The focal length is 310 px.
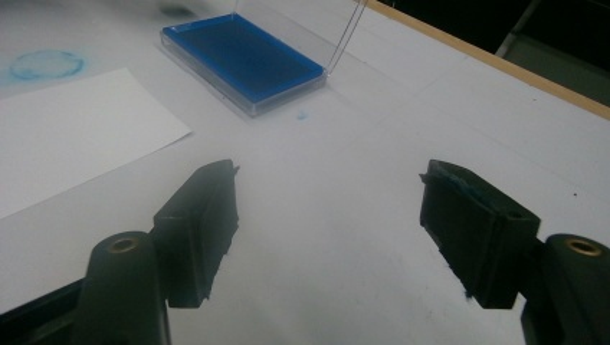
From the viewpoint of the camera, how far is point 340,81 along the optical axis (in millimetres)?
306

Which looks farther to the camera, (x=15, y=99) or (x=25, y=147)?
(x=15, y=99)

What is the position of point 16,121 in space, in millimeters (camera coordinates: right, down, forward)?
(-192, -34, 207)

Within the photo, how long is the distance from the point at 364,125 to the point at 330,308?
15.6cm

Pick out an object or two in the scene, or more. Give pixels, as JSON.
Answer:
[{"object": "round blue ink ring", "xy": [45, 63]}]

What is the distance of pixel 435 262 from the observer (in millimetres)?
185

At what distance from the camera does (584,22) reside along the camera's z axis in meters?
1.265

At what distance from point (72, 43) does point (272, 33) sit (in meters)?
0.190

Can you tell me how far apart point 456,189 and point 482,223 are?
12 mm

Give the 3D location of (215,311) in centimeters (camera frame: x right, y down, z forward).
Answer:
(-4.3, 6.6, 14.8)

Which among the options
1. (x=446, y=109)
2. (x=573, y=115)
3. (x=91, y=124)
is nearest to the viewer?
(x=91, y=124)

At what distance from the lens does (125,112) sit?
22.9cm

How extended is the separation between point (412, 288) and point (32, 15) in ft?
1.328

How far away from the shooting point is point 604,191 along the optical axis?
0.254 m

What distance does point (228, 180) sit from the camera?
3.51 inches

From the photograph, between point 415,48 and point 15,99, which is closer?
point 15,99

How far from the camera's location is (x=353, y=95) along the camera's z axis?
293mm

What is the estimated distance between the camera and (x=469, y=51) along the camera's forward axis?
454mm
